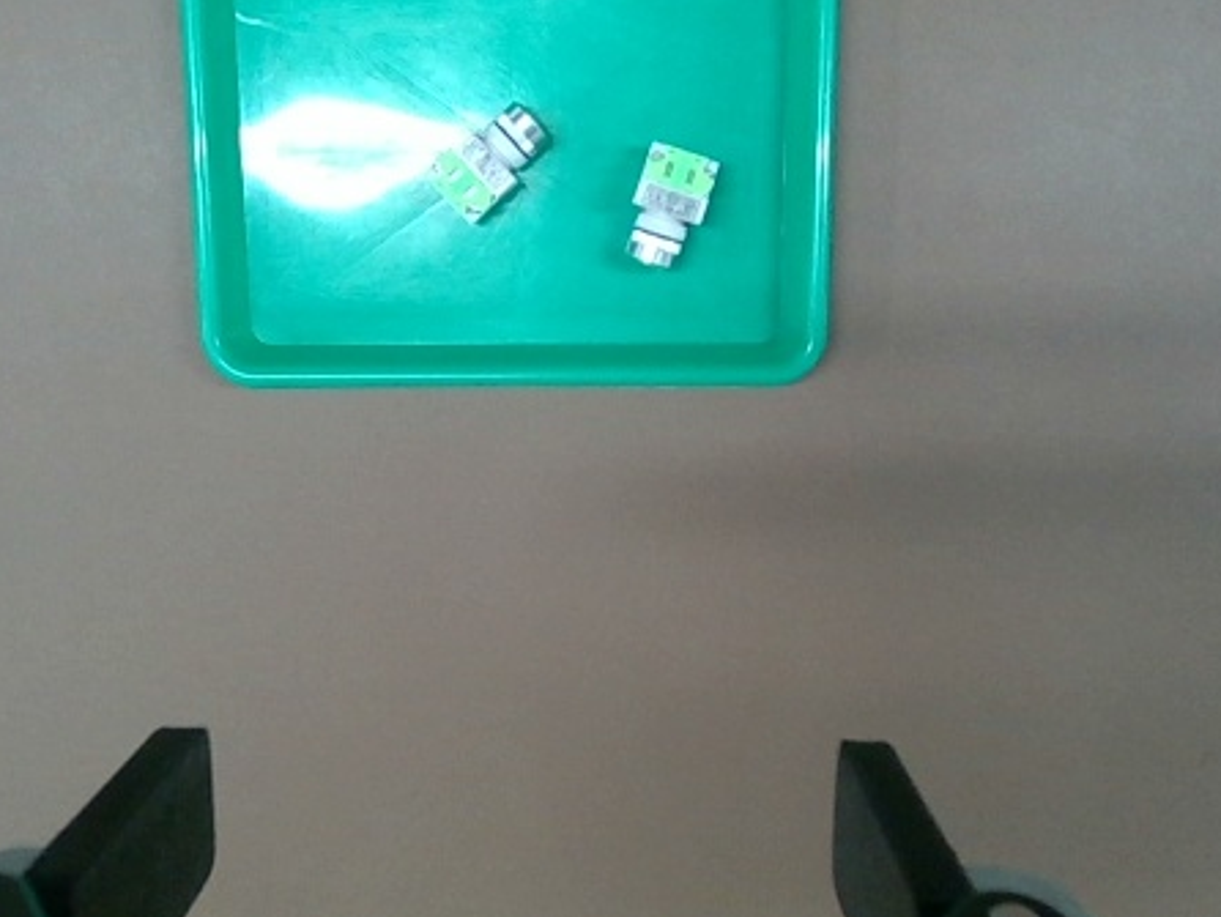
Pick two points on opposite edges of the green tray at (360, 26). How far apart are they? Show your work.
True size ≈ 33.4 cm
Edge pixels: (193, 138), (828, 138)
Size in the image = 828 − 193 = 635 px
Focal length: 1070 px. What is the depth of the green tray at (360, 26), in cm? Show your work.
Depth = focal length × true size ÷ size in the image = 1070 × 33.4 ÷ 635 = 56.3 cm
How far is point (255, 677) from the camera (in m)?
0.628
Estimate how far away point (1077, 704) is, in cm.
63.6
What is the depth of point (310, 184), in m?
0.581
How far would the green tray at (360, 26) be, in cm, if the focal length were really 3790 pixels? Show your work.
Depth = focal length × true size ÷ size in the image = 3790 × 33.4 ÷ 635 = 199.3 cm
